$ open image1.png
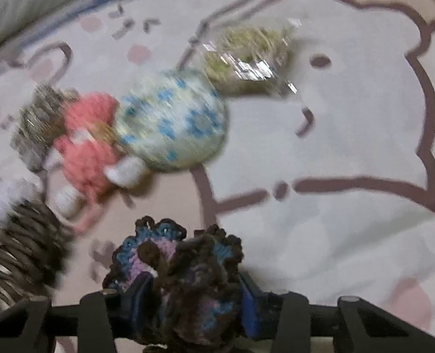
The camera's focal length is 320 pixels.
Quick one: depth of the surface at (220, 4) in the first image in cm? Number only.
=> 36.4
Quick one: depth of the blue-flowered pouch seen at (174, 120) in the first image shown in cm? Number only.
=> 25.8
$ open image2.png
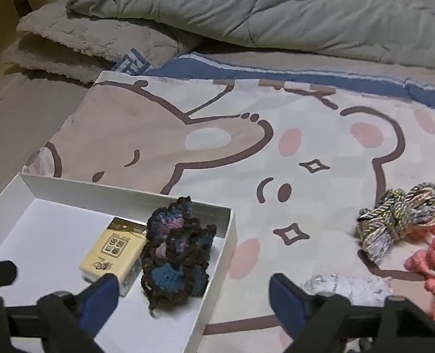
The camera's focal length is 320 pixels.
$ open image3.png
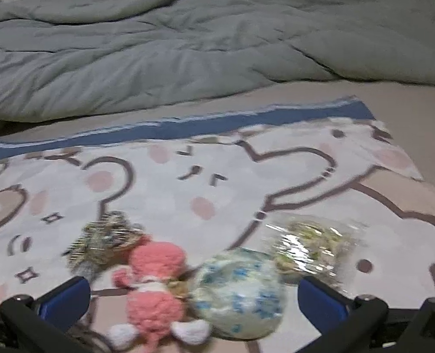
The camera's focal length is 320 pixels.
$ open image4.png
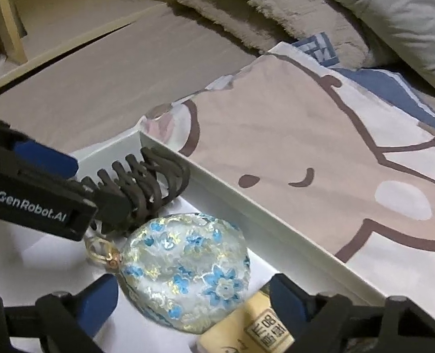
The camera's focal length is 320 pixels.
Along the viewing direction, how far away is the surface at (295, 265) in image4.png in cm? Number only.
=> 22.1
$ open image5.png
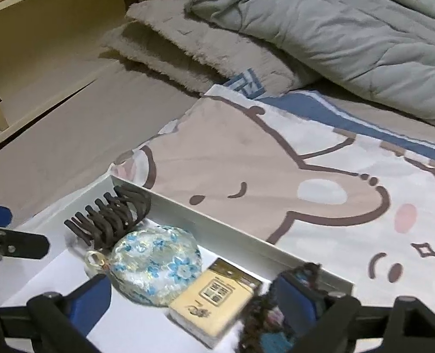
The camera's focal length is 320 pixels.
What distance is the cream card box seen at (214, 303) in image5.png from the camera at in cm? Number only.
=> 26.9
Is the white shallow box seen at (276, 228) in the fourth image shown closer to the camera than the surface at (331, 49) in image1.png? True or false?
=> true
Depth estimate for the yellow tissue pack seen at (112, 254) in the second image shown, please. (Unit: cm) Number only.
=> 30.5
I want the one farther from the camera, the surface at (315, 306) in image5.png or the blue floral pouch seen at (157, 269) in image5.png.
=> blue floral pouch seen at (157, 269) in image5.png
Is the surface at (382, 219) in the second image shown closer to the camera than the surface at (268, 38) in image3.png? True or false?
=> true
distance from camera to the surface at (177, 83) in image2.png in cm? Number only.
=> 53.2
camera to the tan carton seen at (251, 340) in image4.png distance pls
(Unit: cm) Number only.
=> 17.8
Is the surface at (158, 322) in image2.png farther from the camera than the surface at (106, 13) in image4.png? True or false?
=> false
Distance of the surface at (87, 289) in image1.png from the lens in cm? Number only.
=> 24.0
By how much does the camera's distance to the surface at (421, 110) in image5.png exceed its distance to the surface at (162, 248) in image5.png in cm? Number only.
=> 20.4
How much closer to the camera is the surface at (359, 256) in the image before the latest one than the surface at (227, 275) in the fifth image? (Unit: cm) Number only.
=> 4.3
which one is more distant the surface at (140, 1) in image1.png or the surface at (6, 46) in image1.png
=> surface at (6, 46) in image1.png
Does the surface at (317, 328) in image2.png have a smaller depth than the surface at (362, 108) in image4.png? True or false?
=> true
